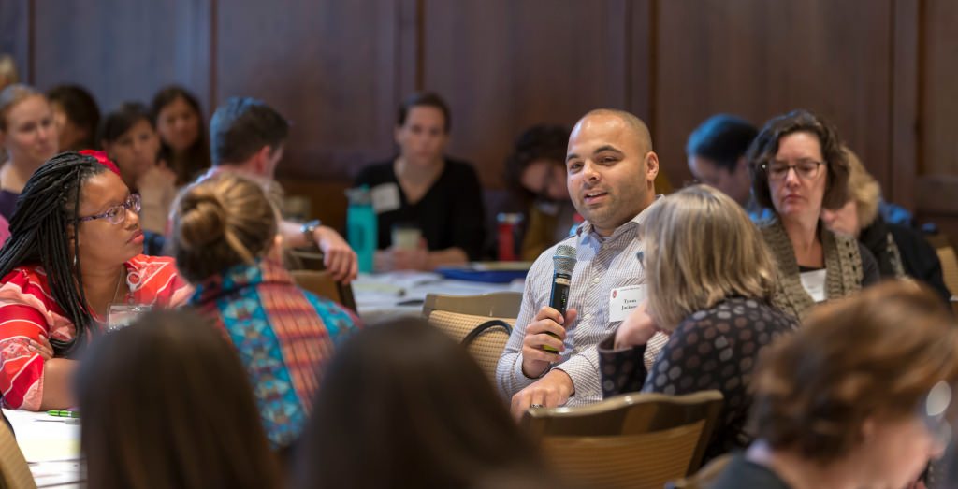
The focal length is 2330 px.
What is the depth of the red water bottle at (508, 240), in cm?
1204.7
